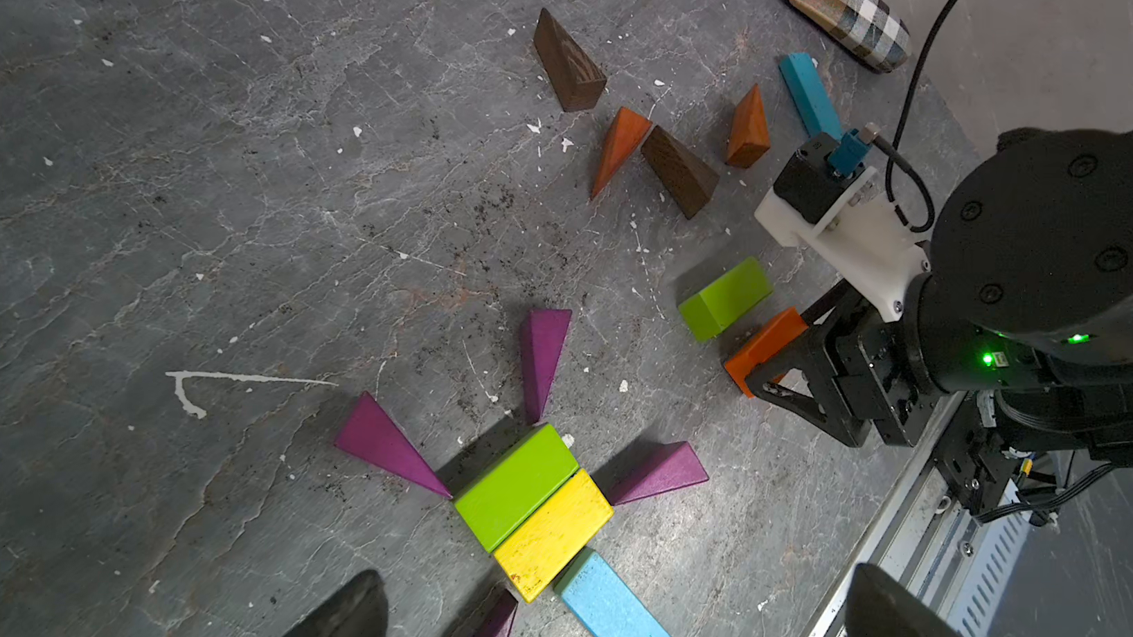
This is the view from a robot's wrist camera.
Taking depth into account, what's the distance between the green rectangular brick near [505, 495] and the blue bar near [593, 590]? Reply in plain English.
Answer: The distance of the green rectangular brick near [505, 495] from the blue bar near [593, 590] is about 7.2 cm.
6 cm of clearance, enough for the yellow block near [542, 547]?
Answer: yep
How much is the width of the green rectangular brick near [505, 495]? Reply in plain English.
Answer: The estimated width of the green rectangular brick near [505, 495] is 3.0 cm.
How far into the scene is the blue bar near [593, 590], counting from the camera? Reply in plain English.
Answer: The blue bar near [593, 590] appears at a camera distance of 25.0 cm.
